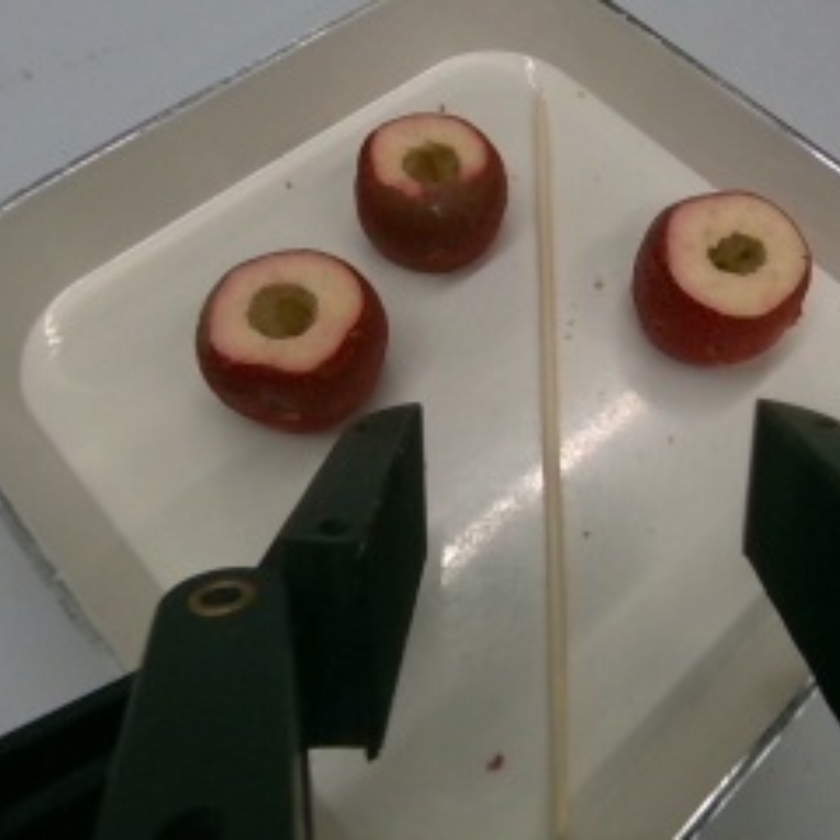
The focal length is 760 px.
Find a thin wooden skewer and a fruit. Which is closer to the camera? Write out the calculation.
Thin wooden skewer: at (540, 103), depth: about 17.3 cm
Fruit: at (292, 323), depth: about 13.1 cm
Comparison: 13.1 < 17.3
Closer to the camera: fruit
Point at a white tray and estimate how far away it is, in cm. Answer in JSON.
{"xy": [145, 488], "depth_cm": 13.0}
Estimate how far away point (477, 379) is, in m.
0.14
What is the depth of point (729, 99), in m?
0.15
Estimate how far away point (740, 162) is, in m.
0.16
